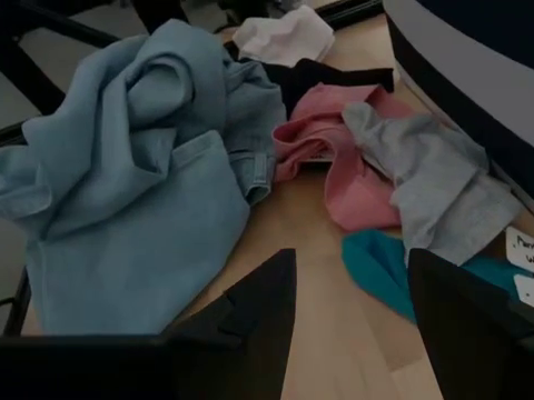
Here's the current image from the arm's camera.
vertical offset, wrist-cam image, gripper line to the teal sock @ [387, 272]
The teal sock @ [387, 272] is 11.2cm down.

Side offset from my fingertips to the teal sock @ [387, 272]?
Roughly 5.0cm to the right for the teal sock @ [387, 272].

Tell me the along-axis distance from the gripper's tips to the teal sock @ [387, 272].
17.5cm or so.

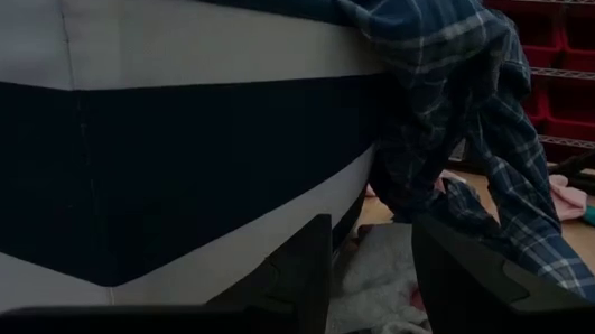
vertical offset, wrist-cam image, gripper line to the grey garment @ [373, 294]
The grey garment @ [373, 294] is 14.6cm down.

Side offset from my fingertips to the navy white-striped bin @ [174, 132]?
Roughly 6.1cm to the left for the navy white-striped bin @ [174, 132].

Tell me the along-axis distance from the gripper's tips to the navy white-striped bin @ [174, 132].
1.0cm or so.

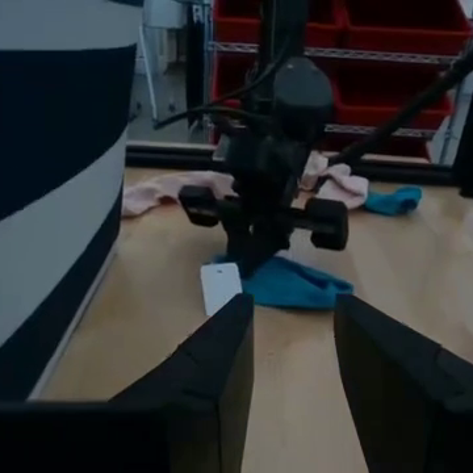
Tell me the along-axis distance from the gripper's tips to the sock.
27.9cm or so.

